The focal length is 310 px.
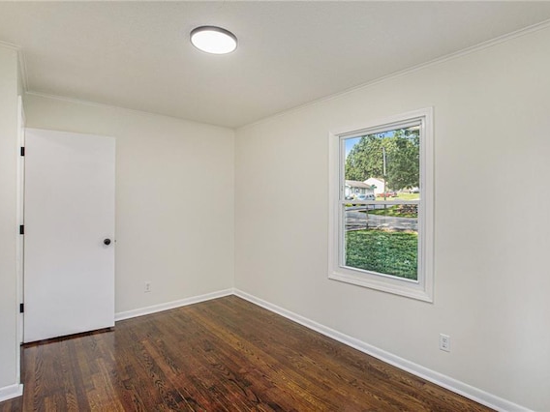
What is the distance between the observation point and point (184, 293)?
4319 mm

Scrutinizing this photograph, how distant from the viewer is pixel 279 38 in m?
2.15

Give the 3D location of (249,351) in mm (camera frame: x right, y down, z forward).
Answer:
(-239, 1378, 2936)

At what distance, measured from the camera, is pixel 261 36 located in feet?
6.99

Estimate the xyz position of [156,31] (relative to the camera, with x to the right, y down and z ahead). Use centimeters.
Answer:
(-79, -117, 209)

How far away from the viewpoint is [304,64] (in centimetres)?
255

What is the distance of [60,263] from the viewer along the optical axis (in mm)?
3271

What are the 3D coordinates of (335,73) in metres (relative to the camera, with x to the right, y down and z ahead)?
(0.54, -1.17, 2.73)

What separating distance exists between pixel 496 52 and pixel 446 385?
246cm

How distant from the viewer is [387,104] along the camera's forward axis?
9.10ft

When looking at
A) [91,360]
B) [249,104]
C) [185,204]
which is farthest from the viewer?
[185,204]

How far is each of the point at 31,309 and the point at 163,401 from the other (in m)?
1.90

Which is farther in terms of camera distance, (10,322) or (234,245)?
(234,245)

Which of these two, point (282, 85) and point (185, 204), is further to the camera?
point (185, 204)

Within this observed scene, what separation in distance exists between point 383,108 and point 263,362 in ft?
8.27

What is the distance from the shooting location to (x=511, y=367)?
6.66 feet

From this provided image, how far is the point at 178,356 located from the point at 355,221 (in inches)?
83.4

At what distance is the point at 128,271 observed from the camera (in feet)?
12.7

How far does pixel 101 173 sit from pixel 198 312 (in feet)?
6.62

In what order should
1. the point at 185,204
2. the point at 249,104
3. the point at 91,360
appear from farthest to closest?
the point at 185,204 > the point at 249,104 > the point at 91,360

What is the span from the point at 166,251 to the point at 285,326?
185 cm

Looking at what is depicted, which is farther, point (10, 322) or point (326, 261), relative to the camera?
point (326, 261)

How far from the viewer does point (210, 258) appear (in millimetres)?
4580
